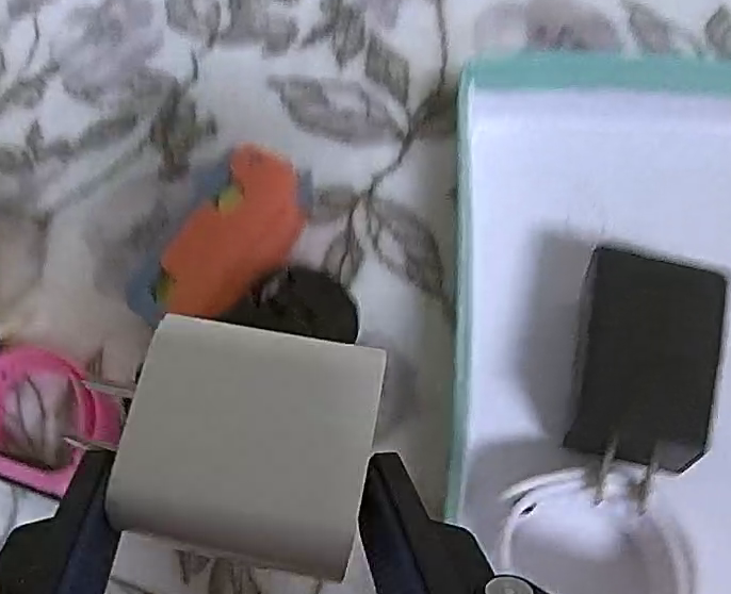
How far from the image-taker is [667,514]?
0.495 feet

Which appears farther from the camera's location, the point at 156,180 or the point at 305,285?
the point at 156,180

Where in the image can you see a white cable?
(680, 570)

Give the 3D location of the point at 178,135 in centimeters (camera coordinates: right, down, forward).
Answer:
(-7.5, -6.6, 25.4)

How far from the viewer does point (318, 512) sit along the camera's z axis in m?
0.102

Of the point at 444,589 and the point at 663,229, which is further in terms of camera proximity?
the point at 663,229

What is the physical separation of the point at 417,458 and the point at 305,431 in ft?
0.300

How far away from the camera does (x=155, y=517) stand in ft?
0.327

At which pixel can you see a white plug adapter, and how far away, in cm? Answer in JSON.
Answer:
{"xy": [249, 446], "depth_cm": 10.5}

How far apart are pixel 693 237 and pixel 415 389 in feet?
0.350

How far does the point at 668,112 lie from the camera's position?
213 mm

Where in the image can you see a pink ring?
[36, 414]

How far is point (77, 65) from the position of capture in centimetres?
28.4

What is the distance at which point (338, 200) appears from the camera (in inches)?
9.06

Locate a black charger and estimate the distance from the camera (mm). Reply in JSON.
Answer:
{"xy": [644, 361], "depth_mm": 158}

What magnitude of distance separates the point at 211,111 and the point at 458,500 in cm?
18.1

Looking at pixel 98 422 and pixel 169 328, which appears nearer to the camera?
pixel 169 328

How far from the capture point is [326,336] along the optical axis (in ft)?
0.615

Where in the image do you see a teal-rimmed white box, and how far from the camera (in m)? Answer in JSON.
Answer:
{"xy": [702, 207], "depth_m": 0.204}

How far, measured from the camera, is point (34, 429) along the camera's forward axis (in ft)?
0.696

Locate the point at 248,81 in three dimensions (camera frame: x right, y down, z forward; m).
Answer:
(-0.046, -0.090, 0.259)

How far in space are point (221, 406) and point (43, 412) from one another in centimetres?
14.3
